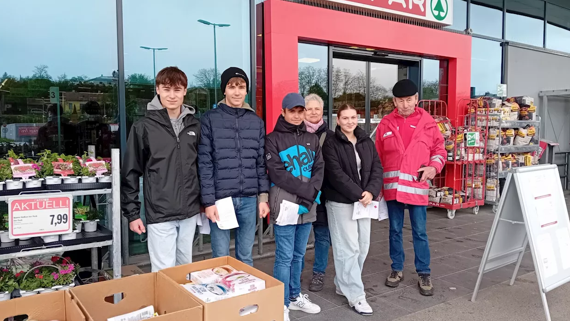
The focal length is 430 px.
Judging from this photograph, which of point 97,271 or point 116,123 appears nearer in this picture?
point 97,271

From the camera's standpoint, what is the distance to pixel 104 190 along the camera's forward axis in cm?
279

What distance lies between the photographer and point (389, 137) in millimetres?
3788

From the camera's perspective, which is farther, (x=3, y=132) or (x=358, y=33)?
(x=358, y=33)

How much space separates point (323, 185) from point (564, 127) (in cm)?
881

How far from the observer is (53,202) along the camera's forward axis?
260 cm

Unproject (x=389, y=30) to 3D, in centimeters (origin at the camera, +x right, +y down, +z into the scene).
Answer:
(148, -184, 615)

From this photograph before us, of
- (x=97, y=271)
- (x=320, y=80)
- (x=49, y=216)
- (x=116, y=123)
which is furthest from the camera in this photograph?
(x=320, y=80)

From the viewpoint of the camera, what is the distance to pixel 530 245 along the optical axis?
10.2ft

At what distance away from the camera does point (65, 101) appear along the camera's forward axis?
159 inches

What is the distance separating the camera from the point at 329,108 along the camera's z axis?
5.86m

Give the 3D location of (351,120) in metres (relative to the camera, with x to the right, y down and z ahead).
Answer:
(0.50, -0.30, 3.27)

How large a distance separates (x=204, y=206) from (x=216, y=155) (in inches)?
13.9

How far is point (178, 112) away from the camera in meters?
2.87

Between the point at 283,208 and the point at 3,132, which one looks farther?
the point at 3,132

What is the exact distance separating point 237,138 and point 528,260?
358cm

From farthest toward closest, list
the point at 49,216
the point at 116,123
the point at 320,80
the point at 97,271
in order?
the point at 320,80 → the point at 116,123 → the point at 97,271 → the point at 49,216

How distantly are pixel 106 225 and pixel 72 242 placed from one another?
1.45m

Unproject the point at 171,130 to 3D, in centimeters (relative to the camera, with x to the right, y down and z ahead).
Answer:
(-73, -19, 277)

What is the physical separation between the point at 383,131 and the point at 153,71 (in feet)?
7.84

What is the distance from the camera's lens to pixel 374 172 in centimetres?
336

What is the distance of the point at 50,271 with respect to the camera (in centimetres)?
276

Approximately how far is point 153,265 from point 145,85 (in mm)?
2216
